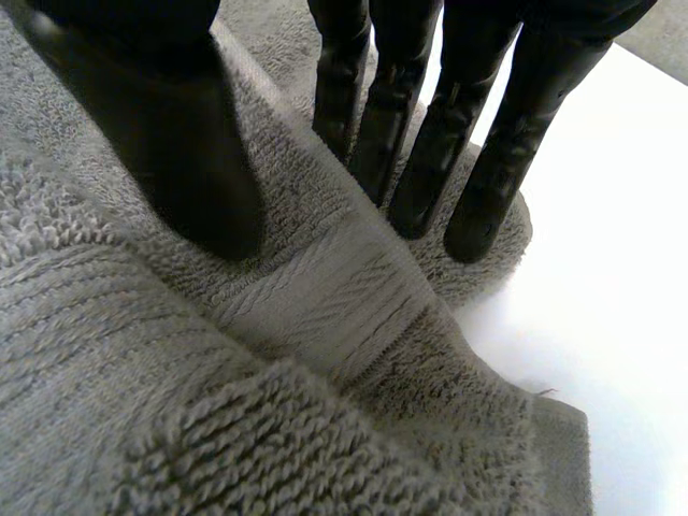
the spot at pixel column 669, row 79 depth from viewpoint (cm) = 44
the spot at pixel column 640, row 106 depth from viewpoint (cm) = 36
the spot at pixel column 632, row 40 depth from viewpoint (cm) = 47
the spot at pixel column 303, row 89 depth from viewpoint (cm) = 21
